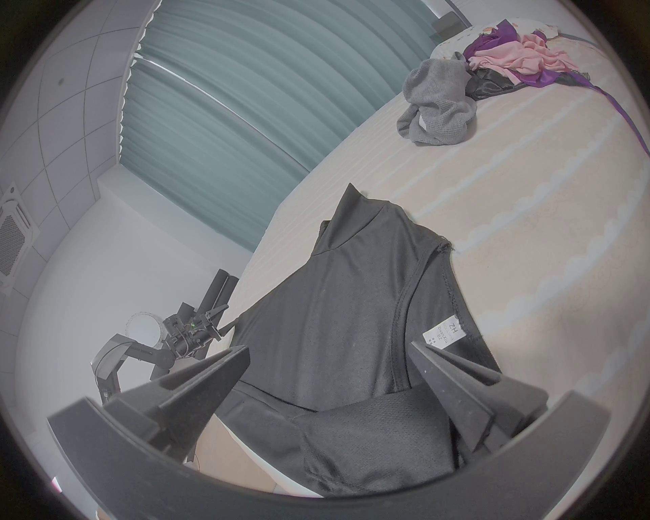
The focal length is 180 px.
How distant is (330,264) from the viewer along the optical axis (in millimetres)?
288

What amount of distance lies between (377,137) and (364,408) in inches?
27.25

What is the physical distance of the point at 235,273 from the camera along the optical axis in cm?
232.1

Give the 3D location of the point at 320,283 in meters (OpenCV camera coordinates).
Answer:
(-0.006, 0.039, 0.284)

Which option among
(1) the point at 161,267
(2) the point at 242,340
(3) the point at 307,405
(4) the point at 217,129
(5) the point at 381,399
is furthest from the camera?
(1) the point at 161,267

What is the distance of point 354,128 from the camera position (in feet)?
3.912

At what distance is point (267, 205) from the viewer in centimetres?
191.4

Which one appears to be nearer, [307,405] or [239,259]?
[307,405]

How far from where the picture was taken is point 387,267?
0.628 ft

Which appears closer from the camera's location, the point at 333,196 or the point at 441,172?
the point at 441,172

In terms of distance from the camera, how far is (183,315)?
168.9cm

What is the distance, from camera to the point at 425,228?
176 millimetres

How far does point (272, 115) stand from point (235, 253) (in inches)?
73.58

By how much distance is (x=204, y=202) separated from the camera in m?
1.914

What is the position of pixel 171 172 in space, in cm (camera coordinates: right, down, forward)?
(-183.9, -104.5, 154.4)

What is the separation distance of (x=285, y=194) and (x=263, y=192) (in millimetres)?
253

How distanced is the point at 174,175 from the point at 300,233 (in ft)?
7.368

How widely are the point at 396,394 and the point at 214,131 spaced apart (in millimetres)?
2076

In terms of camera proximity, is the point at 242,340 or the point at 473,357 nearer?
the point at 473,357

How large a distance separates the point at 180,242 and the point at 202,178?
35.47 inches

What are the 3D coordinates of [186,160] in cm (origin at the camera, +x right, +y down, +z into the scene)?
(-154.1, -109.4, 147.5)

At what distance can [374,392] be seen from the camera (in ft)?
0.416

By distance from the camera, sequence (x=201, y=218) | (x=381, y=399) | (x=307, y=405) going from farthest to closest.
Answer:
(x=201, y=218), (x=307, y=405), (x=381, y=399)
